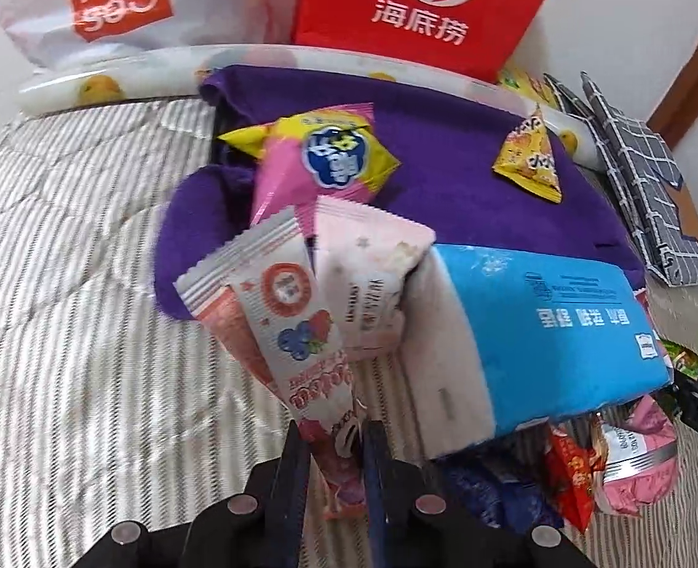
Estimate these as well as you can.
<question>is the spot at pixel (458, 308) more distant from the lens than the spot at pixel (286, 548)</question>
<answer>Yep.</answer>
<question>Tell me how far into the scene the spot at pixel (339, 229) sits, measured from the camera. Roughly is fine.</question>
<answer>15 centimetres.</answer>
<question>Along the viewing direction, how far away is the spot at pixel (566, 532)? Roughly is fine.</question>
<answer>15 centimetres.</answer>
<question>Is it more than 50 centimetres from the camera to the spot at pixel (370, 117)?</question>
<answer>Nope.</answer>
<question>need distance the spot at pixel (501, 405) to the spot at pixel (339, 229)
Roughly is fine.</question>
<answer>9 centimetres.</answer>
<question>For the spot at pixel (363, 154) and the spot at pixel (501, 405), which is farther from the camera?</question>
<answer>The spot at pixel (363, 154).</answer>
<question>Please give distance of the spot at pixel (566, 532) from the spot at pixel (363, 154). Roughly is fine.</question>
<answer>24 centimetres.</answer>
<question>From the spot at pixel (370, 117), how far is the spot at pixel (286, 548)? Roughly is fine.</question>
<answer>25 centimetres.</answer>
